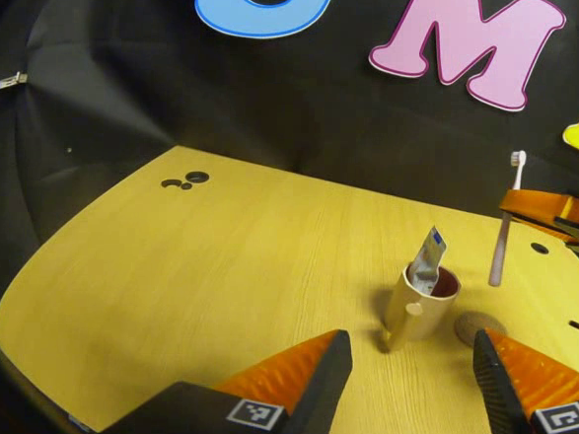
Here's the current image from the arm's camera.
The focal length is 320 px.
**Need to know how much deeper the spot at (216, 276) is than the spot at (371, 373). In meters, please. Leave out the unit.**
0.115

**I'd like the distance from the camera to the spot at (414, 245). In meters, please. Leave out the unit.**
0.567

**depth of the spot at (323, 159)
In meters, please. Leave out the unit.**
0.690

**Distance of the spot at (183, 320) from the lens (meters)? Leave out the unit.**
0.365

